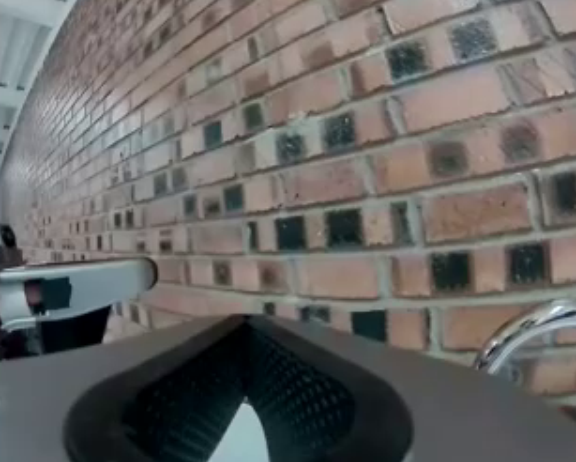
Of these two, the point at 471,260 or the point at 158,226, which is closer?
the point at 471,260

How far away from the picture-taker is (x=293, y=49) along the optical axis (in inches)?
14.13

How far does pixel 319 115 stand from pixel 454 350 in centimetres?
32.3

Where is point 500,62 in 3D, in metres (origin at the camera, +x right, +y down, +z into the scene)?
(0.231, -0.163, 0.235)

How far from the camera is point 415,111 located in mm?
292

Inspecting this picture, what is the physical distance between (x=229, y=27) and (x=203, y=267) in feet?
1.446

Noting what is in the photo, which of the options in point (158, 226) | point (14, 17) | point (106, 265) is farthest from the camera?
point (14, 17)

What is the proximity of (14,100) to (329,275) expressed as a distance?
406.3 cm

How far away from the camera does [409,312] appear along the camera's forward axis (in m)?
0.321

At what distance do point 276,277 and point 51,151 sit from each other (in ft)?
4.736

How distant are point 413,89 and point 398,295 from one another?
0.770ft

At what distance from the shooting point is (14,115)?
99.24 inches

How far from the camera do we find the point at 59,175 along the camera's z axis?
1018 millimetres

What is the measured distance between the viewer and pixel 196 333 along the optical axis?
0.094 metres

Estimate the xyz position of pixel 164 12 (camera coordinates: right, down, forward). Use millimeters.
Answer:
(-294, -531, 522)

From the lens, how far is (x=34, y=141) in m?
1.419

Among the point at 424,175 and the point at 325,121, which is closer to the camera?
the point at 424,175

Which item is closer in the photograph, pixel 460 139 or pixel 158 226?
pixel 460 139

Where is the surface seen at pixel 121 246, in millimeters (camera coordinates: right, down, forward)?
(-437, 54, 676)

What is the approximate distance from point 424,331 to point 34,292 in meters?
0.360

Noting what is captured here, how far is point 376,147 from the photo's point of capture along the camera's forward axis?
321 millimetres

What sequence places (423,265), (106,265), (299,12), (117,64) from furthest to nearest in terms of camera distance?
(117,64) > (299,12) > (423,265) > (106,265)

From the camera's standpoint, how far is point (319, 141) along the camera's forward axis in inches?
14.06
